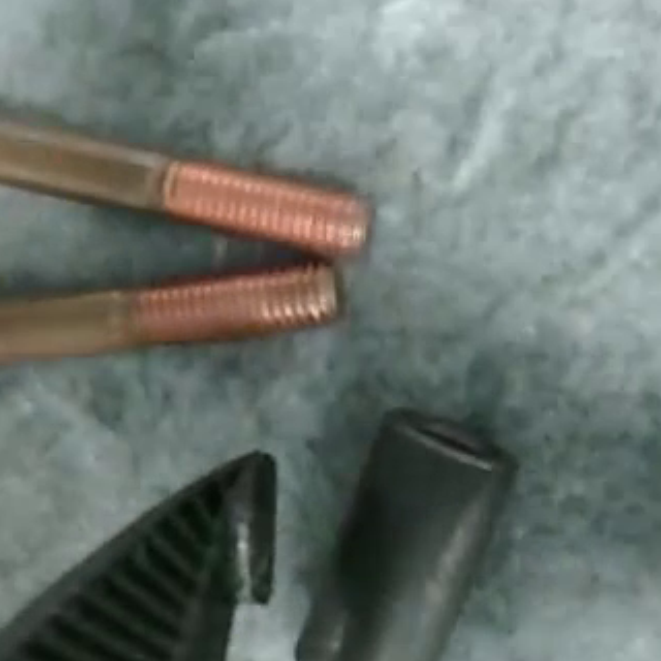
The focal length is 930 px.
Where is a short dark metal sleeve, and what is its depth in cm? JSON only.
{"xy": [405, 556], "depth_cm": 11.9}
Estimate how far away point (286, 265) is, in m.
0.130
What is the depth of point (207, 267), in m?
0.134
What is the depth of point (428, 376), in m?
0.128
